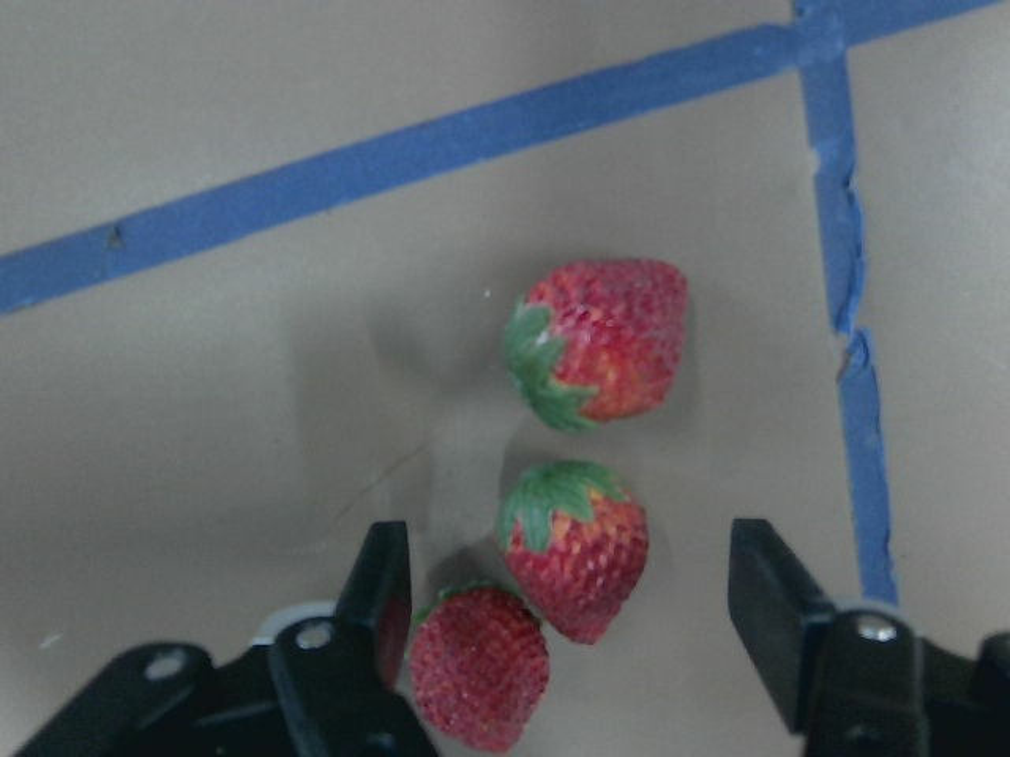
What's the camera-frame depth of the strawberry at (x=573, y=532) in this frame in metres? 0.141 meters
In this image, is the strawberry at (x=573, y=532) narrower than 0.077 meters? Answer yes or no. yes
